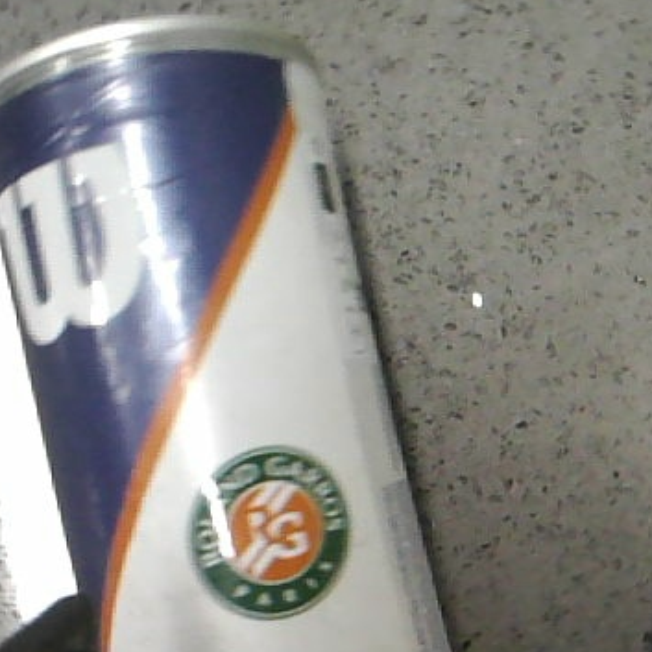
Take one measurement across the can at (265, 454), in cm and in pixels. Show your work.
Physical size ~ 6.1 cm
Endpoints: (60, 505), (390, 424)
Size in the image = sqrt((390 - 60)**2 + (505 - 424)**2) = 340 px
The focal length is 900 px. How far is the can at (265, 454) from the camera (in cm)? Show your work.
Distance = focal length * physical size / size in the image = 900 * 6.1 / 340 = 16.1 cm
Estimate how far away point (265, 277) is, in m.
0.156
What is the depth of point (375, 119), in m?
0.222
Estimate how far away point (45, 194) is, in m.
0.154
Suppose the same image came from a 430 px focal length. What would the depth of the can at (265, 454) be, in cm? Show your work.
Distance = focal length * physical size / size in the image = 430 * 6.1 / 340 = 7.7 cm
